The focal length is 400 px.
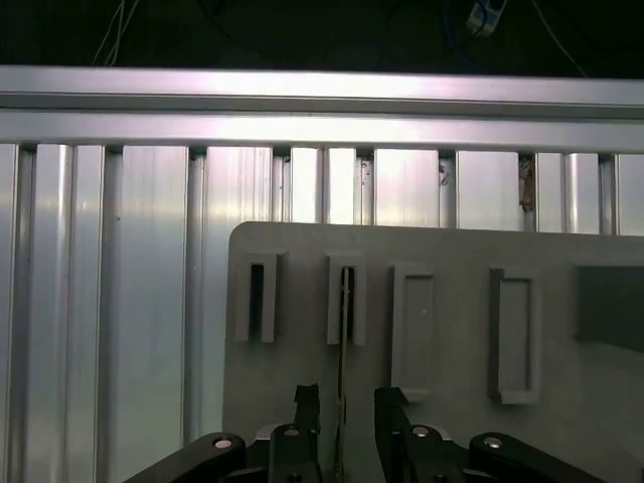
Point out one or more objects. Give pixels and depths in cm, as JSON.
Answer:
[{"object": "grey holder plate", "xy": [303, 303], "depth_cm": 18.0}]

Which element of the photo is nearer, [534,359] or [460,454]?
[460,454]

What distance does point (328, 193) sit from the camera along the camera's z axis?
7.52 inches

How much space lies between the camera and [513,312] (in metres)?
0.17

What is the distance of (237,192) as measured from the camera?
0.620 feet

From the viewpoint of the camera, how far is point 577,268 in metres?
0.18

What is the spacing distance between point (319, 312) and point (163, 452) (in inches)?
3.83

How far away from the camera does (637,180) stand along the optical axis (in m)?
0.19

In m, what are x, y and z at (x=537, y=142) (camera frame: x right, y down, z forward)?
(0.107, -0.052, 0.194)

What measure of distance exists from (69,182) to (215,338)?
0.334ft

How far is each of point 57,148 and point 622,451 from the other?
0.977ft

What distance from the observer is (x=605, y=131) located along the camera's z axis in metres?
0.20

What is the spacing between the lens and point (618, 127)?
0.643ft

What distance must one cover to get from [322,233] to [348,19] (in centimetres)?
104.4

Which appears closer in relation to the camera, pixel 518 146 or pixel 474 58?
pixel 518 146

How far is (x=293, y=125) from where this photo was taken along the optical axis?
0.19m

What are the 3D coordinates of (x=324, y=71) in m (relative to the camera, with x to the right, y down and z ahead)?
(0.002, -0.085, 0.192)

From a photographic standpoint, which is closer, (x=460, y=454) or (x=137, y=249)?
(x=460, y=454)
